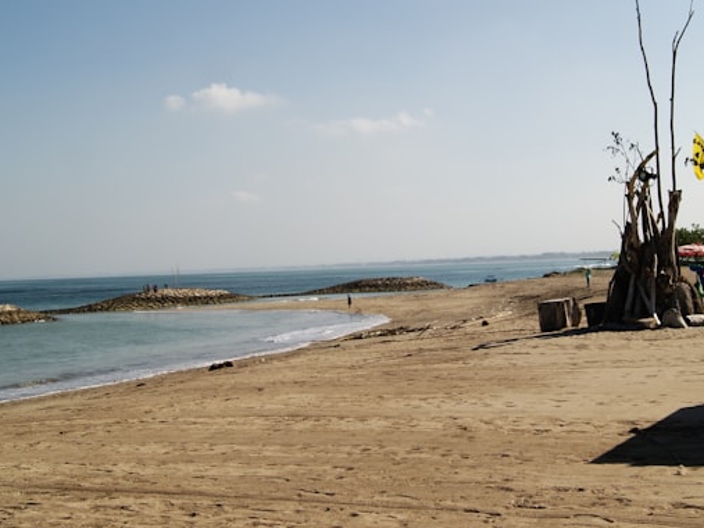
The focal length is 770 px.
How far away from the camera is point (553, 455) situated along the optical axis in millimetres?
6390

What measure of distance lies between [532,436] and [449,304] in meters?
27.3

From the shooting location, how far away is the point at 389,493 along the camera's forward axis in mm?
5774

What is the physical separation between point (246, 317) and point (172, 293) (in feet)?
60.0

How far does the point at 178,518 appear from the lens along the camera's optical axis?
18.8 feet

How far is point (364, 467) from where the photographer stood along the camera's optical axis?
21.6ft

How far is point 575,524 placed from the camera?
4782 mm

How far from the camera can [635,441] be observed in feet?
21.5

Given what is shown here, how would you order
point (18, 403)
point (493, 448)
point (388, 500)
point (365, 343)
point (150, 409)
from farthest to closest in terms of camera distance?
1. point (365, 343)
2. point (18, 403)
3. point (150, 409)
4. point (493, 448)
5. point (388, 500)

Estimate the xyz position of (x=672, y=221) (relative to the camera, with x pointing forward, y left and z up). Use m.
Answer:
(15.12, -6.52, 0.85)

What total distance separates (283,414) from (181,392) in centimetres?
368

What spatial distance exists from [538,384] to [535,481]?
4105 millimetres

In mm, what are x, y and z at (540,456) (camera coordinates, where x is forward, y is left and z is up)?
(6391, -1586, -1609)

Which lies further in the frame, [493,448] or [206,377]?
[206,377]

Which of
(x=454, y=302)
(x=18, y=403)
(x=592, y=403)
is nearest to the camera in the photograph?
(x=592, y=403)

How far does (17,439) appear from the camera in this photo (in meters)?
9.63

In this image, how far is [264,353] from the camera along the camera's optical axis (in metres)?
20.8

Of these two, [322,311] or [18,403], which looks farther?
[322,311]

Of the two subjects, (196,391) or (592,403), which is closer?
(592,403)

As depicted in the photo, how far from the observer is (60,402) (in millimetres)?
13503

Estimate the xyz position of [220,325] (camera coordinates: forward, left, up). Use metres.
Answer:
(33.62, 5.61, -2.64)

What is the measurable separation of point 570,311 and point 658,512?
11.7 meters

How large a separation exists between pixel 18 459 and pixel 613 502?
20.3 ft
